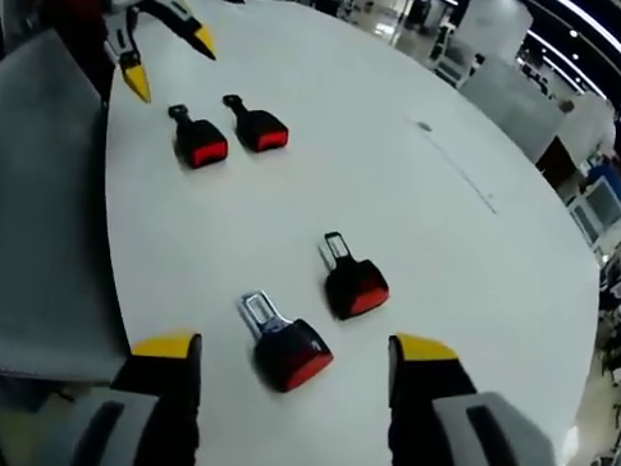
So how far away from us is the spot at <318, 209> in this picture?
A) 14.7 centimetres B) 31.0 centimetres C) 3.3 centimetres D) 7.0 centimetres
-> B
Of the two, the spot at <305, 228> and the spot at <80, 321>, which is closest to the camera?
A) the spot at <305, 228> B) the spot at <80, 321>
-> B
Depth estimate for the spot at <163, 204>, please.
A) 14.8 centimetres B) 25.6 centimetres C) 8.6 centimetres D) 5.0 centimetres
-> B
